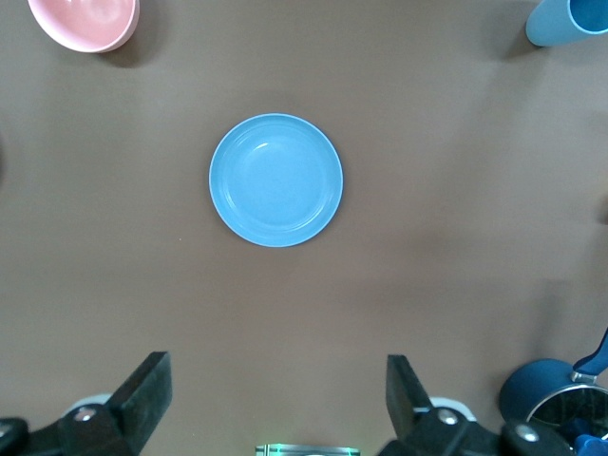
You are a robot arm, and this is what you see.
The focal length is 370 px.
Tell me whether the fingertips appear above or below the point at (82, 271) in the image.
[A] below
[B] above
A
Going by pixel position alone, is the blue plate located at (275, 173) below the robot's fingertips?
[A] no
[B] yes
A
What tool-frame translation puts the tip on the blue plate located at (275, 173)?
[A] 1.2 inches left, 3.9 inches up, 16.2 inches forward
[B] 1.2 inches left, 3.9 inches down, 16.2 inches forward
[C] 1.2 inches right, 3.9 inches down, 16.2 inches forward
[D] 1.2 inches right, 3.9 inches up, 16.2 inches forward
A
